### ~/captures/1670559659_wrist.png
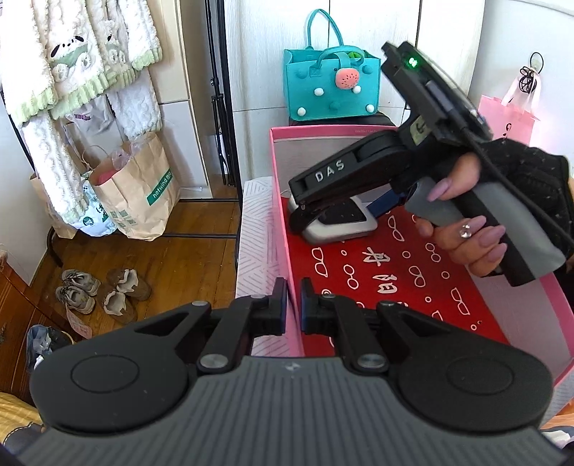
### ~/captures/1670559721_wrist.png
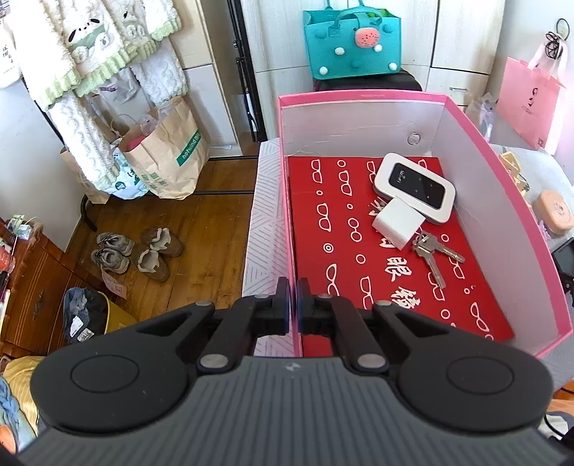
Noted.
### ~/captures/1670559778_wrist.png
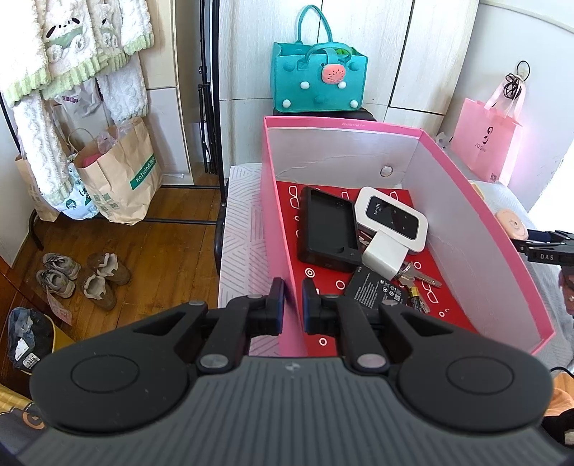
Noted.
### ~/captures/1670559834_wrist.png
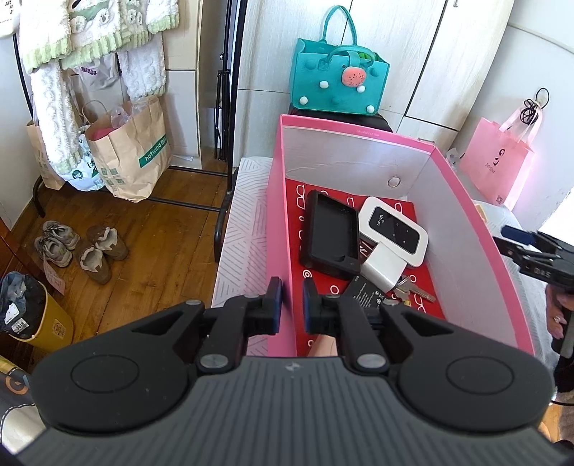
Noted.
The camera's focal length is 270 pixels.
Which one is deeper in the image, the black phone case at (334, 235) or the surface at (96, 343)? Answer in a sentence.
The black phone case at (334, 235) lies farther out.
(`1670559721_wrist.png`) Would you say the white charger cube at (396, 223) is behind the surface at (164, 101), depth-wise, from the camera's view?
No.
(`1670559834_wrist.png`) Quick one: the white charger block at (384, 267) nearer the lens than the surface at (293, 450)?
No.
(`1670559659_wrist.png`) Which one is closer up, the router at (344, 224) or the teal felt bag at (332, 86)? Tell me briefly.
Closer: the router
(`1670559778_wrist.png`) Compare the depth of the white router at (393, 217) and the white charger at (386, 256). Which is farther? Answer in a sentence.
The more distant is the white router.
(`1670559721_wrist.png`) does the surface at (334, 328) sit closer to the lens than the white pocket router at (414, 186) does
Yes.
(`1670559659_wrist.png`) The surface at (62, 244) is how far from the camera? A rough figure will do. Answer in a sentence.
I'd estimate 103 centimetres.
